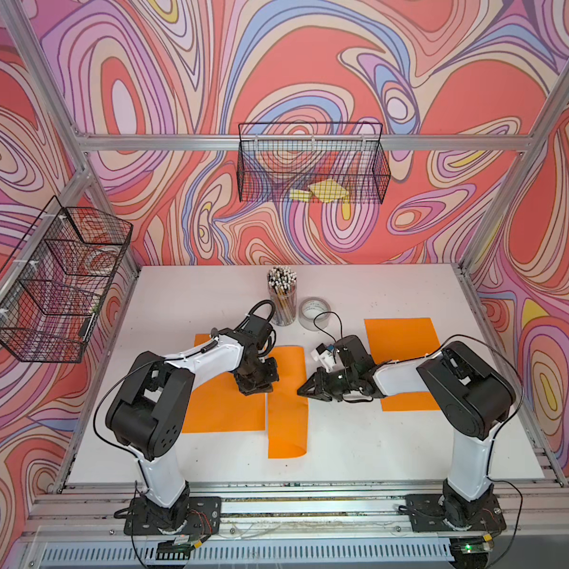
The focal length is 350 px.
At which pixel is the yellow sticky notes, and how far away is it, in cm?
(327, 189), 93.3 cm
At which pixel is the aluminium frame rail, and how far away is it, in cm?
(364, 509), 77.2 cm
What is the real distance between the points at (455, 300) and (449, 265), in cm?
16.2
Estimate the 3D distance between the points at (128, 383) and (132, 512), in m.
0.426
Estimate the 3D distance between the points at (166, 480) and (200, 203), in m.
0.780
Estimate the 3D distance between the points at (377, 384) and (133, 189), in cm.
87.4
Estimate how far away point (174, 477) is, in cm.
62.3
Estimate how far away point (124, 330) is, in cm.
107.6
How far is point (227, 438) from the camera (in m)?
0.870
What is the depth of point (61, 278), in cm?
82.2
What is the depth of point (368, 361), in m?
0.809
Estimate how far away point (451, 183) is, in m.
1.038
